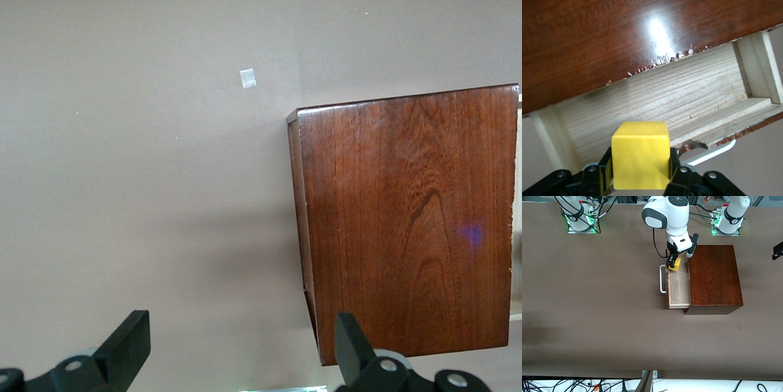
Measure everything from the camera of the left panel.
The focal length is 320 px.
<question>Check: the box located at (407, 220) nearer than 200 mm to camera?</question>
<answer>No</answer>
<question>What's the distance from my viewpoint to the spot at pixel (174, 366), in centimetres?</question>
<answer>66.2</answer>
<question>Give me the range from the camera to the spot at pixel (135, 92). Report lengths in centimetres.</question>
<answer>55.5</answer>
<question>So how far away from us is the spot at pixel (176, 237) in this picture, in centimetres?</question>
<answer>60.7</answer>
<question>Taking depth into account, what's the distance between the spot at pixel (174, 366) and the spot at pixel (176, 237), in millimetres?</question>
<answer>285</answer>
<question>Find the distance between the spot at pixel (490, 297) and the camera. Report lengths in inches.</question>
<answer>16.1</answer>
